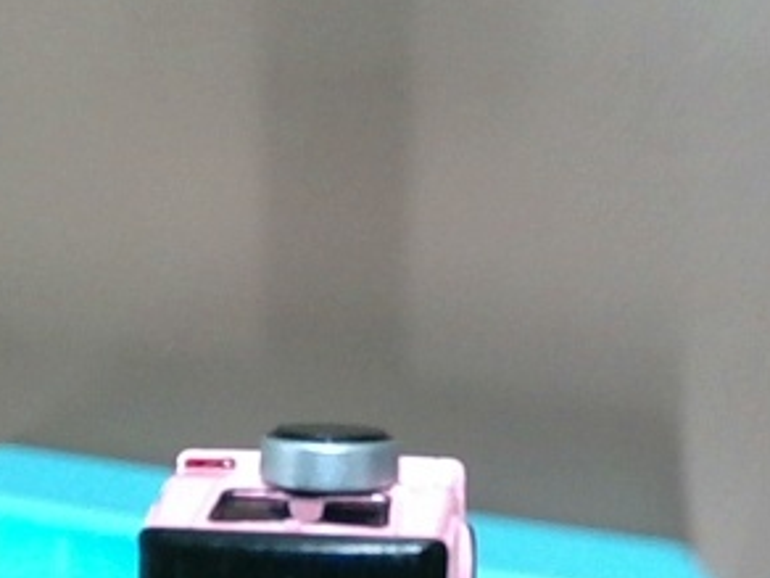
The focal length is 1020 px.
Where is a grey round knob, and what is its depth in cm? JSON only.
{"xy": [323, 457], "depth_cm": 16.4}
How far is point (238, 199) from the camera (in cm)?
40.9
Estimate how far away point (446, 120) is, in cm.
38.8
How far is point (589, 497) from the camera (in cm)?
39.5
